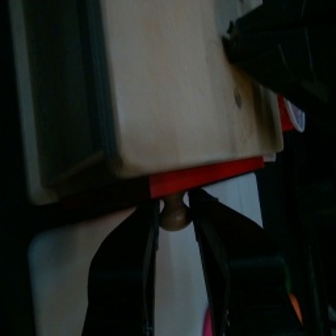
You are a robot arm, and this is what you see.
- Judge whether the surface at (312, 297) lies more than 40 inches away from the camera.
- Nope
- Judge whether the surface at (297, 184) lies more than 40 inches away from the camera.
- Nope
